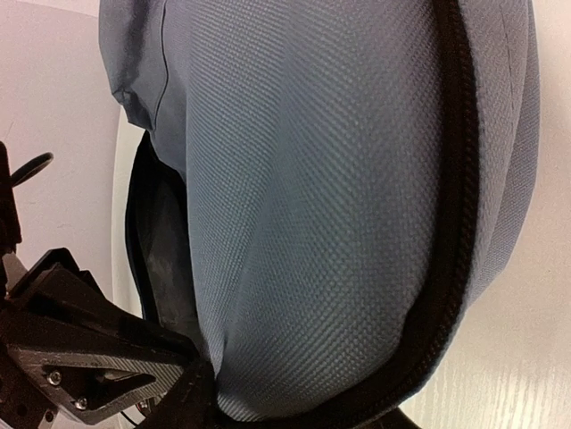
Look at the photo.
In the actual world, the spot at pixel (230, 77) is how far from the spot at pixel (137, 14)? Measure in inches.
Just about 5.2in.
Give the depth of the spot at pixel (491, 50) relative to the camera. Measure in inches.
Looks like 1.6in.
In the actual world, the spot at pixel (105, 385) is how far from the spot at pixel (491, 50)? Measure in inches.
Around 7.0in, point to point.
